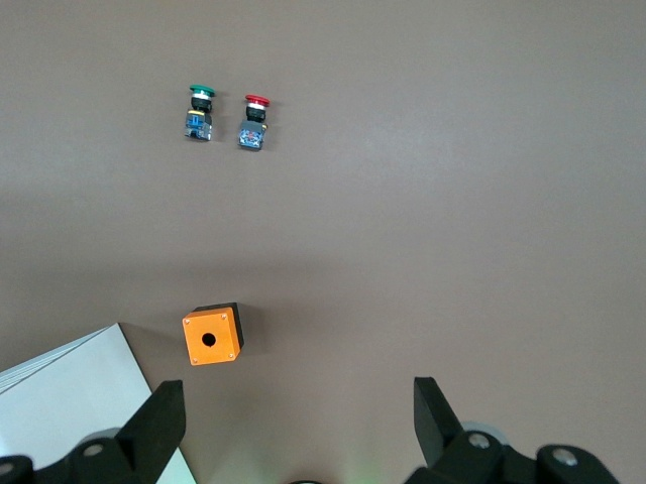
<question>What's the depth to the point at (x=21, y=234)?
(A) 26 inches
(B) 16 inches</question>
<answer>A</answer>
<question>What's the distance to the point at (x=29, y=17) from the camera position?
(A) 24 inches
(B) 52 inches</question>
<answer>A</answer>
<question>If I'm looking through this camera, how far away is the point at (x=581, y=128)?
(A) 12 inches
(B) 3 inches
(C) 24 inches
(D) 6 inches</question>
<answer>C</answer>
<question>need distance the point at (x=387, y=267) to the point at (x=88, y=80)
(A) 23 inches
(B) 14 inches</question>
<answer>A</answer>
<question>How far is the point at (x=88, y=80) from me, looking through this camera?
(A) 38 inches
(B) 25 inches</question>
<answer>B</answer>
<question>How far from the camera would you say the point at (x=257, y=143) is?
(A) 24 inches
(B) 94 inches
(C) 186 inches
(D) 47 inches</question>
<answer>A</answer>
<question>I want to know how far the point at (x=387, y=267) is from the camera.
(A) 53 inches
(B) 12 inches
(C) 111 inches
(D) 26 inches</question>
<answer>D</answer>
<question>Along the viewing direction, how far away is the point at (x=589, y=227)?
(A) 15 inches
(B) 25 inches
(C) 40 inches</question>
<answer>B</answer>
